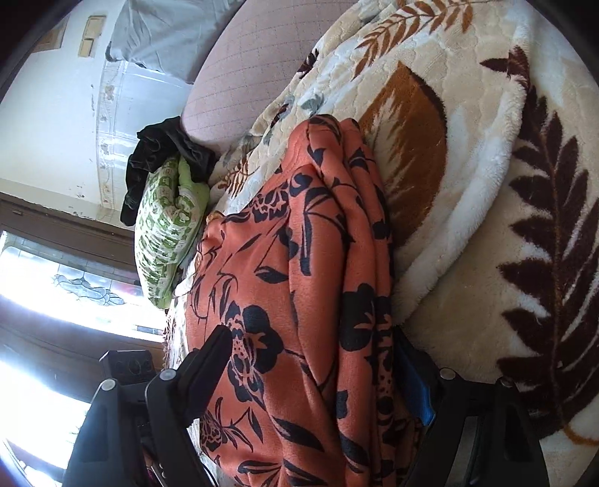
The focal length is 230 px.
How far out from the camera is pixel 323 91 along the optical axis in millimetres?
212

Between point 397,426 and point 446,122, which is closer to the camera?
point 397,426

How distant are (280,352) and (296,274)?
0.036 meters

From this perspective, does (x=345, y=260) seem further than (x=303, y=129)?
No

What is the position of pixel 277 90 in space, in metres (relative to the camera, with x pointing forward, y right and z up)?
(0.305, -0.043, 0.293)

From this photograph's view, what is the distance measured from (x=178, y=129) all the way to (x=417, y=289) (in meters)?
0.580

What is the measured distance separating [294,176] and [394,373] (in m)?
0.109

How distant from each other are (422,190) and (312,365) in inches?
4.14

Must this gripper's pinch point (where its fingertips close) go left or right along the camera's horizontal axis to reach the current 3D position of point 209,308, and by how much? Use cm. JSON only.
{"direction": "left", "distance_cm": 7.4}

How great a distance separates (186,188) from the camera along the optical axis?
448 mm

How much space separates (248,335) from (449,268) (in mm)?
102

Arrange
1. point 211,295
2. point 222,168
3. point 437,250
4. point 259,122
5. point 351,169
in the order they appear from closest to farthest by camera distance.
point 437,250
point 351,169
point 211,295
point 259,122
point 222,168

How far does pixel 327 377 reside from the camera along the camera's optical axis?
0.083 meters

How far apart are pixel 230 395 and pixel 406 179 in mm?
178

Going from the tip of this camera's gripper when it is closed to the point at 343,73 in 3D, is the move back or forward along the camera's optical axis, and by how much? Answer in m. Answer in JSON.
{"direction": "forward", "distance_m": 0.059}

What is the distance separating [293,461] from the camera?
73 millimetres

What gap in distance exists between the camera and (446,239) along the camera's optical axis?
8.6 cm

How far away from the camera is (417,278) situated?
0.098 metres

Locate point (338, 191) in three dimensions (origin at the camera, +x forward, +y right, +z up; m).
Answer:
(0.105, 0.017, 0.035)

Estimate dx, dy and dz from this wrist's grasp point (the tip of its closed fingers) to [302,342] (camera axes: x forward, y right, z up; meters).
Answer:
(-0.040, -0.002, 0.005)

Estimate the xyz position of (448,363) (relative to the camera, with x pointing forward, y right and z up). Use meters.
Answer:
(0.080, 0.064, -0.044)

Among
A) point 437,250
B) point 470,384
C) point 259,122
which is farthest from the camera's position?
point 259,122

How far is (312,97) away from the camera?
232mm

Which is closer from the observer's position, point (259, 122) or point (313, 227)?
point (313, 227)

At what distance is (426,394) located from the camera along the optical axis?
0.063 metres

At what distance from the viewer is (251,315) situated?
109 mm

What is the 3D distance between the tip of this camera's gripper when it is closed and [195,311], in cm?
11.3
